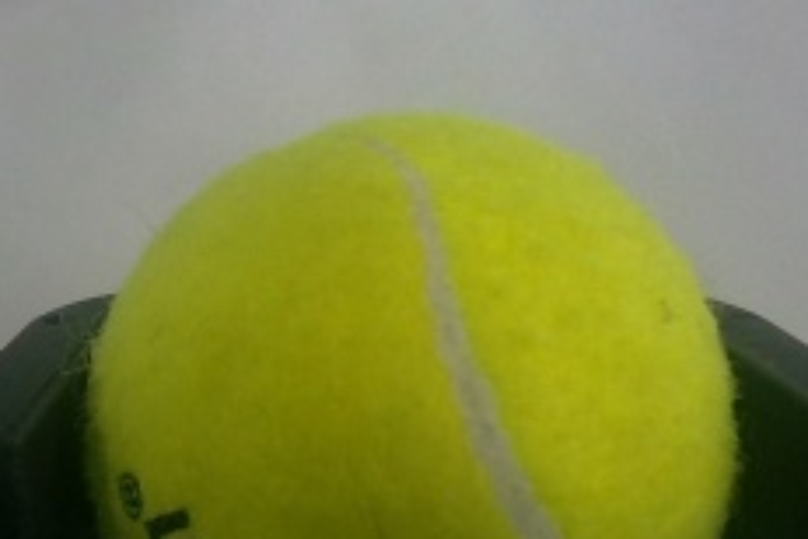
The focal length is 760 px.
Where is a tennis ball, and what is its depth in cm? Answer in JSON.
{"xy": [414, 449], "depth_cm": 6.0}
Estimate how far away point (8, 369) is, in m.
0.084
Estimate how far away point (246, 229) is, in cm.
7.1
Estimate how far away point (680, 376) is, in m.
0.070
